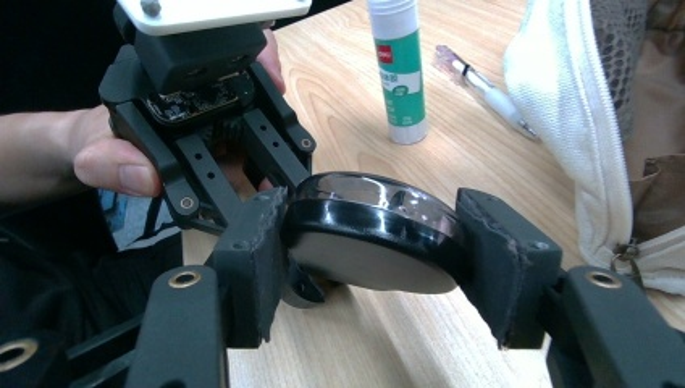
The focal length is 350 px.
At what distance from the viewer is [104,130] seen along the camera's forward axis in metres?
0.190

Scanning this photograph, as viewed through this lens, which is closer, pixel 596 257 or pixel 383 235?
pixel 383 235

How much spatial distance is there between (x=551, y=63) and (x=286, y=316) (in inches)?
5.73

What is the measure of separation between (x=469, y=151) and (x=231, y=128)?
0.140 metres

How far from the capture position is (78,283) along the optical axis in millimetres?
297

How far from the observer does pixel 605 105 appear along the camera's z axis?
3.84 inches

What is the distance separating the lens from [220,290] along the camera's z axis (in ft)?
0.224

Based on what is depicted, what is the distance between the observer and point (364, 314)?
0.516 feet

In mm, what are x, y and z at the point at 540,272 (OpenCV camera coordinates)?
(38, 15, 67)

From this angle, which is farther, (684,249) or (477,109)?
(477,109)

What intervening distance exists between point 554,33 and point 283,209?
3.85 inches

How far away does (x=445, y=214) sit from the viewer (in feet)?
0.269

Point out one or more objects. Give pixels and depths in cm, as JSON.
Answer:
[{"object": "pen", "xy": [483, 88], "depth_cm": 24.6}, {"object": "open white pouch", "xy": [572, 122], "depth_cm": 10.5}, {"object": "glue stick", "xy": [398, 68], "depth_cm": 19.8}]

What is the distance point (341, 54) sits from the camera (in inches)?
14.47

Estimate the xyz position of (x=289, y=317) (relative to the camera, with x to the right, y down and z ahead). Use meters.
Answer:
(-0.024, 0.058, 0.165)

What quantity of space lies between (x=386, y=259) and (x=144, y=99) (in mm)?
126

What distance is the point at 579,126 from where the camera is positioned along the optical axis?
4.10 inches

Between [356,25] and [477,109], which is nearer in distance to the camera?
[477,109]
